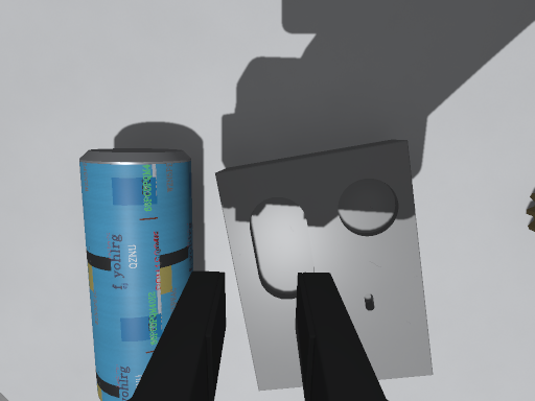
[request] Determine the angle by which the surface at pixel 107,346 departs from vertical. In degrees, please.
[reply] Around 71°.
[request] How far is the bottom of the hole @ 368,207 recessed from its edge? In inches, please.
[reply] Around 0.2 inches.
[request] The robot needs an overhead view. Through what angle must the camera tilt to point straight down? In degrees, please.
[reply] Around 12°.
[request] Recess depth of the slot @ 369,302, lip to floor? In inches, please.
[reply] Around 0.3 inches.
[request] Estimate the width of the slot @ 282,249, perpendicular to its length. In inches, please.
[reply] Around 1.1 inches.
